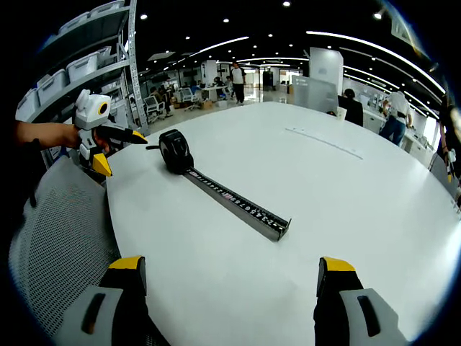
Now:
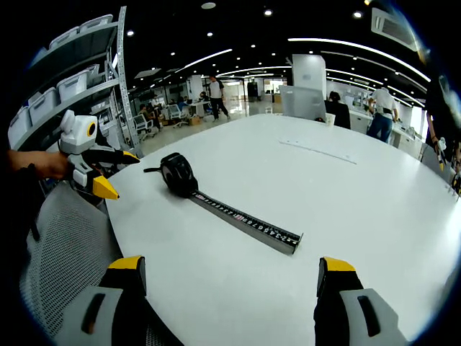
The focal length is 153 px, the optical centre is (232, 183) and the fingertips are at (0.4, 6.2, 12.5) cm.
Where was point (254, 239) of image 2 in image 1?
[240, 220]
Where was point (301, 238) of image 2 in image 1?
[289, 224]
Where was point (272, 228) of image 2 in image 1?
[260, 210]
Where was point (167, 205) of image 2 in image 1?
[162, 181]
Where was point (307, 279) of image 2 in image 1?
[292, 269]
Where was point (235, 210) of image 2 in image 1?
[225, 189]
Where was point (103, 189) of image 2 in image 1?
[100, 166]
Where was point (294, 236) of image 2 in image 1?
[282, 221]
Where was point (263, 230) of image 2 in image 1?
[250, 211]
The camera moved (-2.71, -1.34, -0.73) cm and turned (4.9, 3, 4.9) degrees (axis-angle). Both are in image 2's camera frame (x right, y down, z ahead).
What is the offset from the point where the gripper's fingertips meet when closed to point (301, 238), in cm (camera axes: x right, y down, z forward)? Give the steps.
In image 1: (289, 224)
Lens distortion: too large to triangulate
Depth: about 19.0 cm
Right of the camera: about 9.7 cm
Down from the camera: about 7.7 cm
Offset = (right, down, depth) - fingertips = (9.7, 7.7, 19.0) - (0.4, 6.2, 12.5) = (9.3, 1.5, 6.5) cm
Between the fingers? no
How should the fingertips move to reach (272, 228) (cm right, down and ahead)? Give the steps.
In image 1: (260, 210)
Lens distortion: too large to triangulate
Depth: about 21.2 cm
Right of the camera: about 5.9 cm
Down from the camera: about 6.7 cm
Offset = (right, down, depth) - fingertips = (5.9, 6.7, 21.2) - (0.4, 6.2, 12.5) = (5.5, 0.5, 8.7) cm
Between the fingers? no
